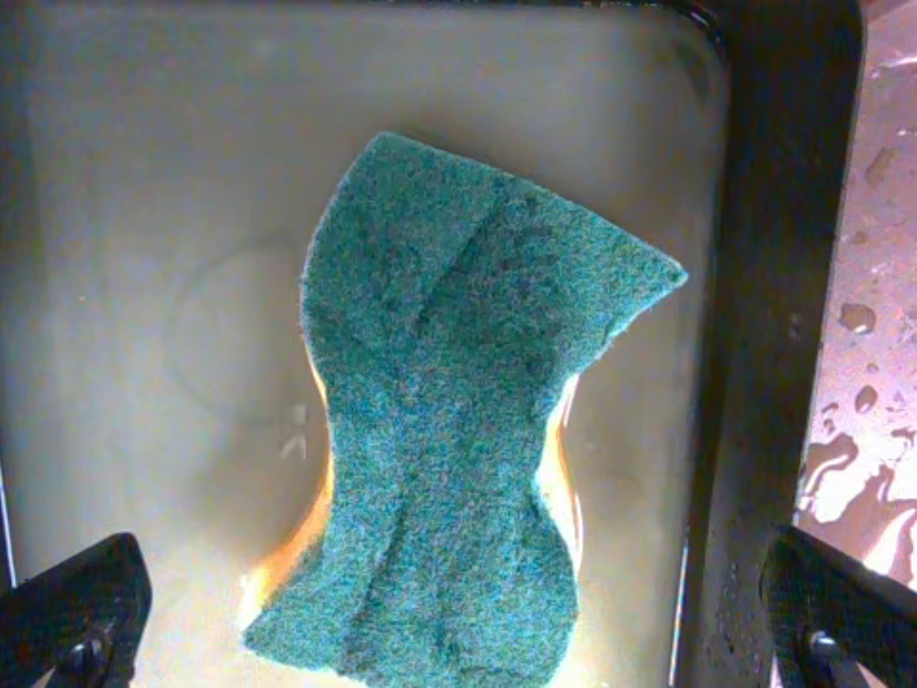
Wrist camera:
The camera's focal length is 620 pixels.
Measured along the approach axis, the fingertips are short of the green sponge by 4.5 cm.
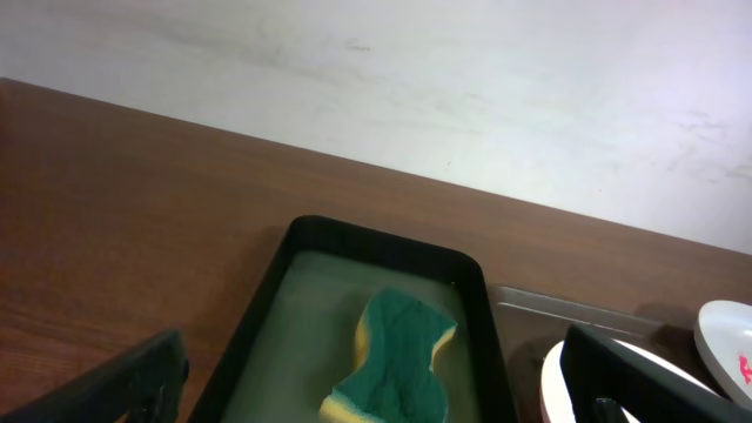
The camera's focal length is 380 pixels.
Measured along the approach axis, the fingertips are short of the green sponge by 9.5 cm.
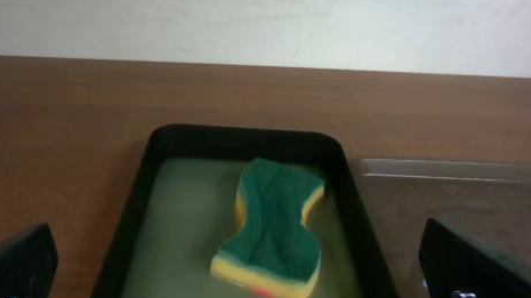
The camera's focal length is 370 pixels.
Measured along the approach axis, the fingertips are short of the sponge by 11.4 cm.
